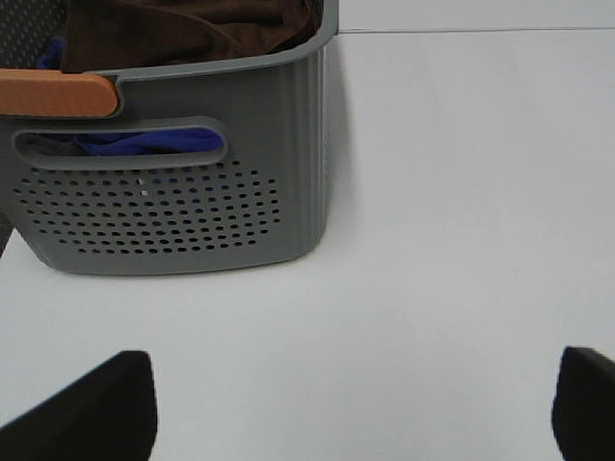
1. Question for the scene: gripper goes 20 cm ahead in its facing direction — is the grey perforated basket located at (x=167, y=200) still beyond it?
yes
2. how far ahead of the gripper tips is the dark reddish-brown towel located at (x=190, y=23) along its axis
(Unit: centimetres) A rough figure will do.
The gripper's remaining advance to be level with the dark reddish-brown towel located at (x=190, y=23) is 38 cm.
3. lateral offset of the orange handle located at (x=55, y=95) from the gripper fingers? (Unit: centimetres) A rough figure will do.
Lining my fingers up with the orange handle located at (x=55, y=95) takes a sideways move of 15 cm to the left.
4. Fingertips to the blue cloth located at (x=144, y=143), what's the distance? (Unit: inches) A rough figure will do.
The blue cloth located at (x=144, y=143) sits 11 in from the gripper's fingertips.
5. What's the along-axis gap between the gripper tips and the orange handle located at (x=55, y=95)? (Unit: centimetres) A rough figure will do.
The along-axis distance from the fingertips to the orange handle located at (x=55, y=95) works out to 20 cm.
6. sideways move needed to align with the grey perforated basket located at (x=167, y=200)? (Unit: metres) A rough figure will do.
The sideways correction needed to align the end effector with the grey perforated basket located at (x=167, y=200) is 0.12 m to the left.
